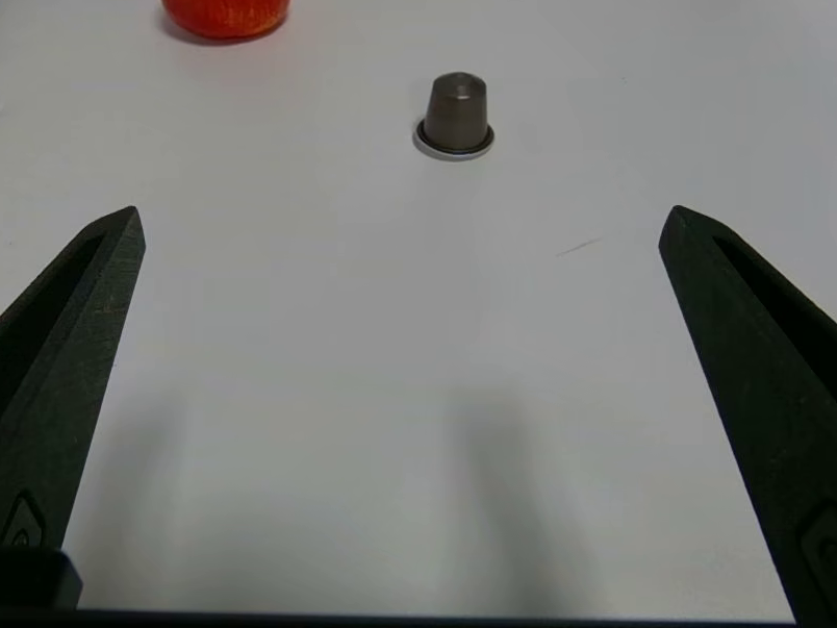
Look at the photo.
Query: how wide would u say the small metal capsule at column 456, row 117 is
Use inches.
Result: 1.2 inches
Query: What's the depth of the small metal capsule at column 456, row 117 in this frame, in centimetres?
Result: 28.4 centimetres
